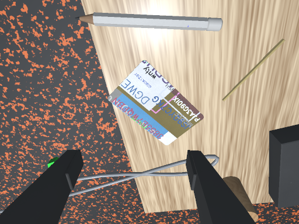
sensor-to-card located at (154, 104) distance = 0.181 metres
point (169, 8) depth (from camera) = 0.140 metres
point (48, 149) depth = 0.216 metres
the pencil located at (153, 21) vs point (141, 204) farther = Point (141, 204)
